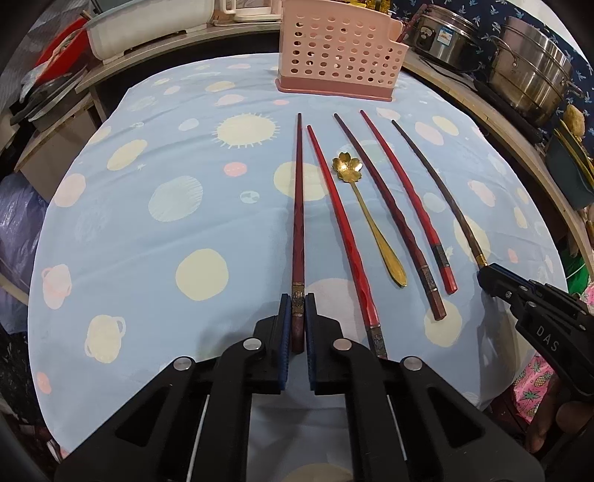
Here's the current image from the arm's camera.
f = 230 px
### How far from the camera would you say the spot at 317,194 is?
Around 6.9 in.

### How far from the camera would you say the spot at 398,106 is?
Around 11.4 in.

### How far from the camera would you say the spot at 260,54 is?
Around 15.6 in.

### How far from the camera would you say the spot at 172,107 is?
Around 9.5 in.

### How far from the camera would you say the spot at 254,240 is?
Around 5.9 in.

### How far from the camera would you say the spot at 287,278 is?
Around 5.5 in.

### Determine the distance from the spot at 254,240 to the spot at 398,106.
Around 12.3 in.

